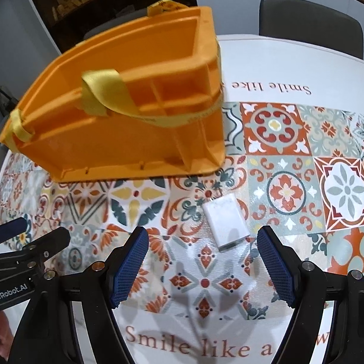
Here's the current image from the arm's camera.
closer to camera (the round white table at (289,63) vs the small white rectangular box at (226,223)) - The small white rectangular box.
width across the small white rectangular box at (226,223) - 3 centimetres.
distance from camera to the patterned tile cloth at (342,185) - 19 centimetres.
